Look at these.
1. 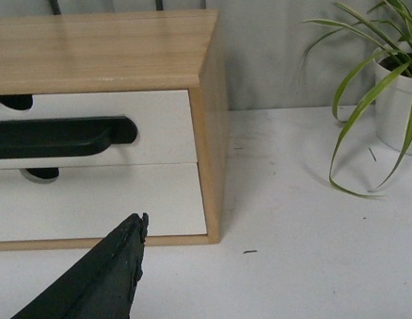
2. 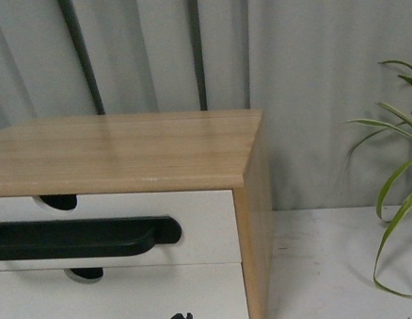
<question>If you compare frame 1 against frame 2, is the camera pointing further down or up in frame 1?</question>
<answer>Down</answer>
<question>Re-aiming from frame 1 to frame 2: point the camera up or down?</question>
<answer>Up</answer>
